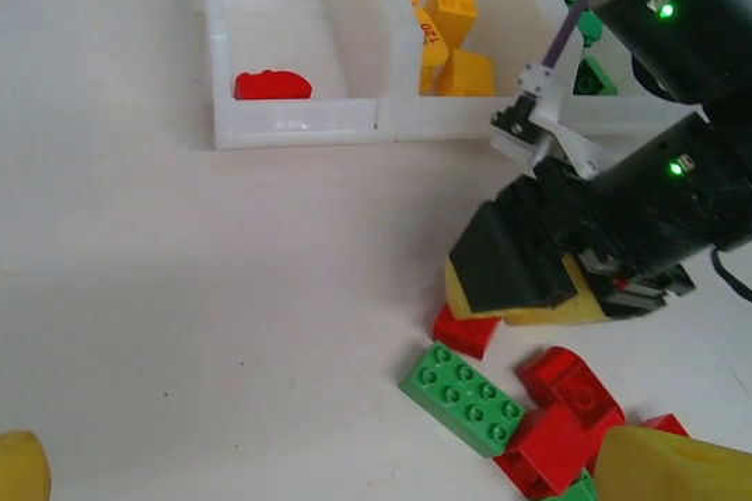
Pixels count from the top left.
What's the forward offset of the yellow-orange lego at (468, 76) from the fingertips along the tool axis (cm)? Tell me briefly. 35 cm forward.
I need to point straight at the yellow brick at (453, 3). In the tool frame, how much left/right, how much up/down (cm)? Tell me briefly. It's 10 cm to the right and 6 cm up.
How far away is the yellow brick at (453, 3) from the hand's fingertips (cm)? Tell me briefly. I'd put it at 41 cm.
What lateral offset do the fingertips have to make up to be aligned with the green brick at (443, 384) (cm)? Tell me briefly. For the green brick at (443, 384): 7 cm to the right.
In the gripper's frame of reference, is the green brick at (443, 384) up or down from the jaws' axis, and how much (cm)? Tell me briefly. It's 13 cm down in the gripper's frame.
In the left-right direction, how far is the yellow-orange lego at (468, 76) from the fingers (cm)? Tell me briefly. Best guess: 11 cm to the right.
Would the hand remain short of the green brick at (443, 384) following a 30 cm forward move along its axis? no
